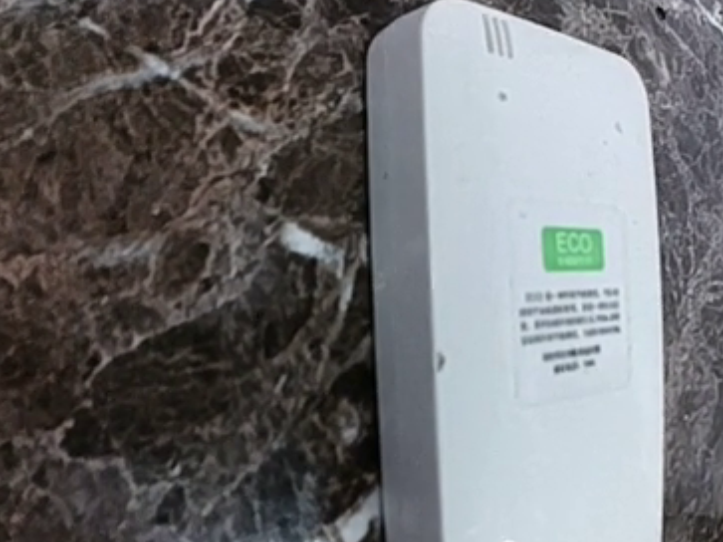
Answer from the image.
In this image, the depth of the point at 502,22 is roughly 0.10 m.
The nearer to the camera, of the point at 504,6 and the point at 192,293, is the point at 192,293.
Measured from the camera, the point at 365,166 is 0.10 m away.
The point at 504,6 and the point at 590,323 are 0.07 m apart.
